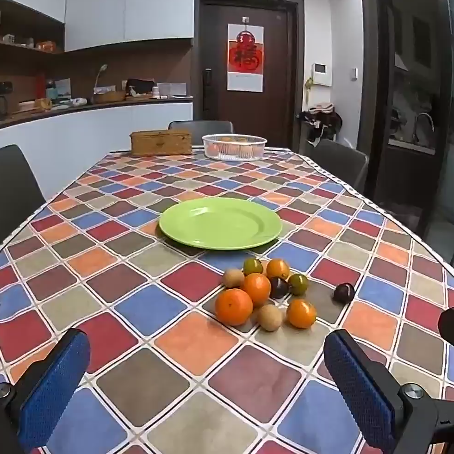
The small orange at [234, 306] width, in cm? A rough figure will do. 4 centimeters
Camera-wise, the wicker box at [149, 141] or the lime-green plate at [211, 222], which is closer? the lime-green plate
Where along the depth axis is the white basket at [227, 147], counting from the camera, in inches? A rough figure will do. 40 inches
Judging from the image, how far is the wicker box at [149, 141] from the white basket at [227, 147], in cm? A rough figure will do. 33 centimeters
